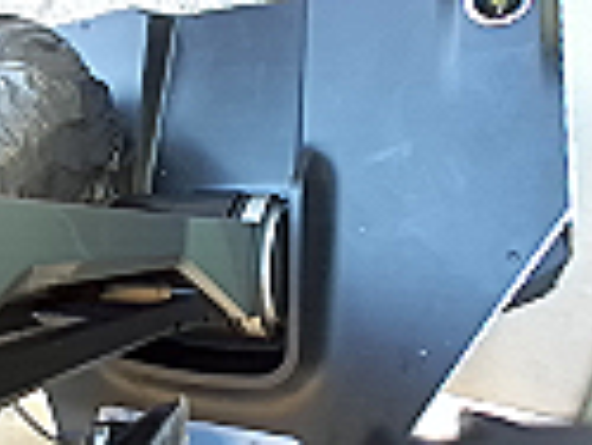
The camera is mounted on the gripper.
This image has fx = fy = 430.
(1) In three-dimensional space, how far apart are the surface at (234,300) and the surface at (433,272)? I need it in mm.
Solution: I'd say 180 mm.
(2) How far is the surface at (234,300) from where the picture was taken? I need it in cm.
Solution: It's roughly 30.2 cm from the lens.
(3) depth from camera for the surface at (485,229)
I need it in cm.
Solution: 37.6 cm.
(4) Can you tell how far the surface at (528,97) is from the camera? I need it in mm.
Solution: Depth: 379 mm.
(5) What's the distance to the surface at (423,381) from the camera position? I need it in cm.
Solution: 36.9 cm.
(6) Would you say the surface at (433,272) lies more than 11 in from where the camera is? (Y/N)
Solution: Y
